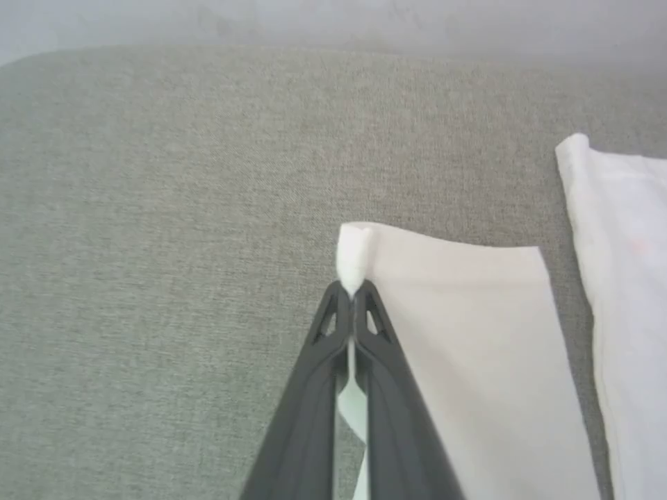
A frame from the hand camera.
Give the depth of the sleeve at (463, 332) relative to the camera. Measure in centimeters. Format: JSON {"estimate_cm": 15.2}
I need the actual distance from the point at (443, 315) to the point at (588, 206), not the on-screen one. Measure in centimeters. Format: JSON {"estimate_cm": 10.3}
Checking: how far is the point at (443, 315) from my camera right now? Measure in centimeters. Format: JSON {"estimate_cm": 15.3}
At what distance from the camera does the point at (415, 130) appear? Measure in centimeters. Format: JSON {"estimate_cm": 20.9}
